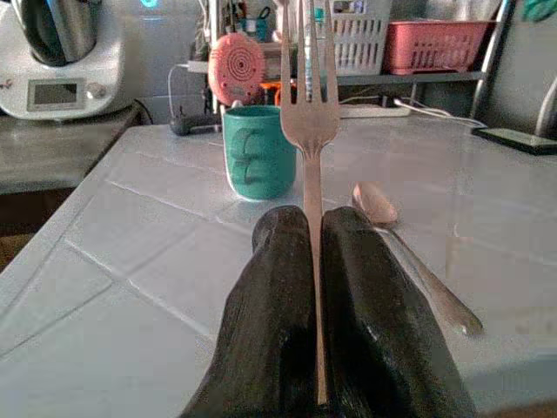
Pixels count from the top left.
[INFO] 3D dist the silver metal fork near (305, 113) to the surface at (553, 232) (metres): 0.308
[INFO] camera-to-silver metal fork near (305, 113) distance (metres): 0.130
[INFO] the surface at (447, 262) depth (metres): 0.273
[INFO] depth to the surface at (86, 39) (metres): 0.819
